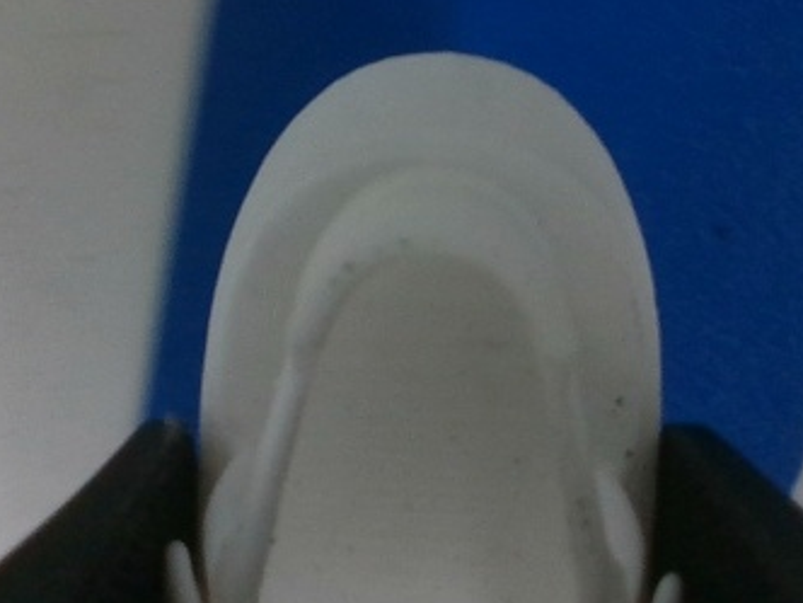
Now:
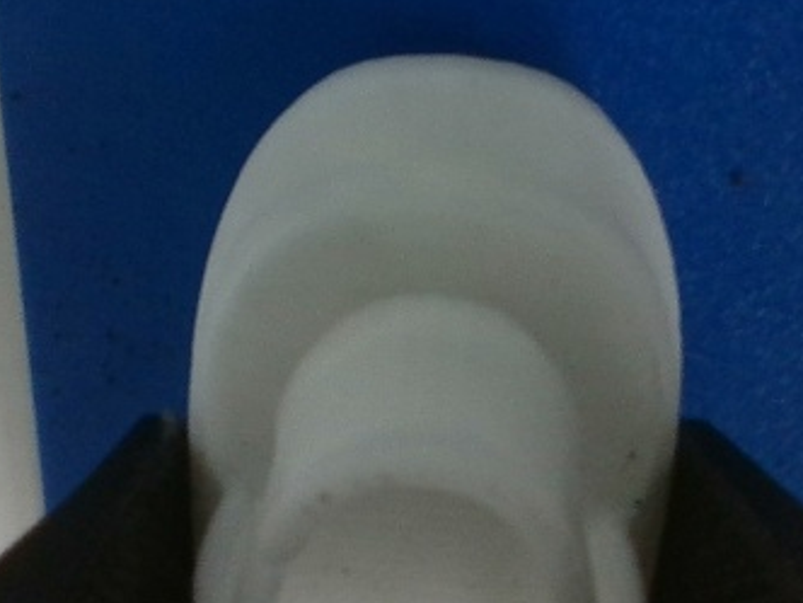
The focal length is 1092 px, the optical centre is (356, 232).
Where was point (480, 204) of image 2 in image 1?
[495, 176]
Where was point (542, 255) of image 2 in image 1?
[538, 218]
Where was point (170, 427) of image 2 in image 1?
on the gripper
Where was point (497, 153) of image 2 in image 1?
[512, 142]
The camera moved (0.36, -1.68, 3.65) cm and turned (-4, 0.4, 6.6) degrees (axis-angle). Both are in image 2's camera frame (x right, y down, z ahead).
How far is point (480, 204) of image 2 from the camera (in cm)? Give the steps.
Same point in image 1: (495, 176)
Lens distortion: small
With the camera's turn undone = (495, 176) rotated by (4, -0.4, -6.6) degrees = (476, 84)
Parallax in y = 84 - 204 = -120 px
Pixels from centre = 84 - 232 = -148 px
Depth = (focal length × move down - pixels from centre × move ahead) / parallax = (1092 × (-1.68) - (-148) × 3.65) / (-120) = (-1834.56 - (-540.2)) / (-120) = -1294.36 / (-120) = 10.8 cm
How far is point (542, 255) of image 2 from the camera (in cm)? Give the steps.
Same point in image 1: (538, 218)
Lens distortion: small
With the camera's turn undone = (538, 218) rotated by (4, -0.4, -6.6) degrees = (524, 121)
Parallax in y = 121 - 255 = -134 px
Pixels from centre = 121 - 232 = -111 px
Depth = (focal length × move down - pixels from centre × move ahead) / parallax = (1092 × (-1.68) - (-111) × 3.65) / (-134) = (-1834.56 - (-405.15)) / (-134) = -1429.41 / (-134) = 10.7 cm
